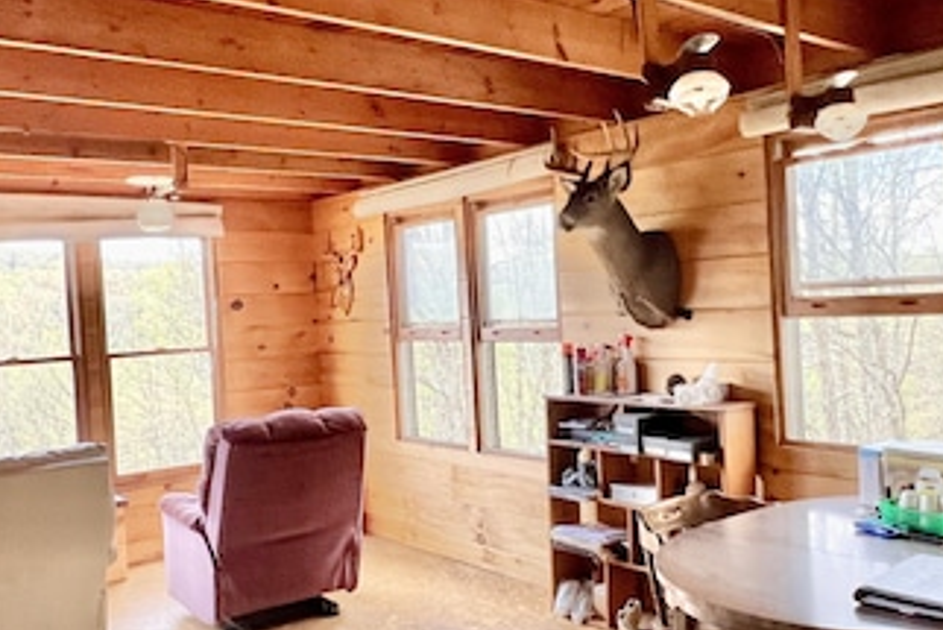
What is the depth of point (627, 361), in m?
4.148
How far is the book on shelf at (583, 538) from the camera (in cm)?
413.7
